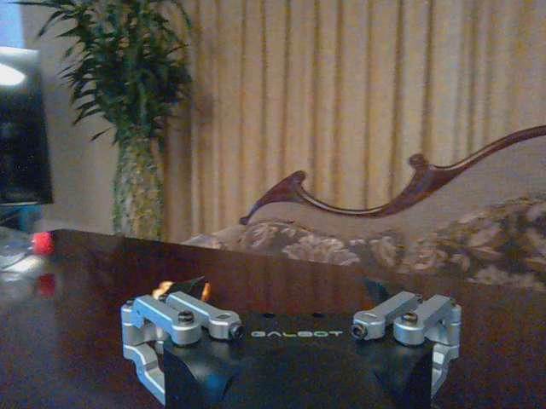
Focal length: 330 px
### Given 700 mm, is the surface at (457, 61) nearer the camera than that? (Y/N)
N

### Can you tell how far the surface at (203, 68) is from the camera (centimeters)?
Its depth is about 245.6 cm.

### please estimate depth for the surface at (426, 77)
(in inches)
71.5 in, roughly.

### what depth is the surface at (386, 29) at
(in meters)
It's roughly 1.892 m from the lens.

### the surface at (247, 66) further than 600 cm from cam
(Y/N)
N

